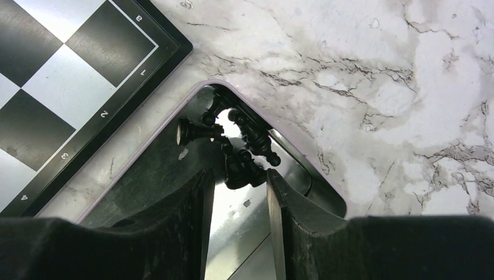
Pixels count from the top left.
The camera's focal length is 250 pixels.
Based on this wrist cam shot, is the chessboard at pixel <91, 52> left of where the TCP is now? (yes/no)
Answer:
Yes
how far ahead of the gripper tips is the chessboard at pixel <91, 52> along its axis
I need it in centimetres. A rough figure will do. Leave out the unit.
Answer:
4
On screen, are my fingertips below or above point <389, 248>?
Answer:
Above
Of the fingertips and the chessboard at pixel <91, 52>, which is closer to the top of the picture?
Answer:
The chessboard at pixel <91, 52>
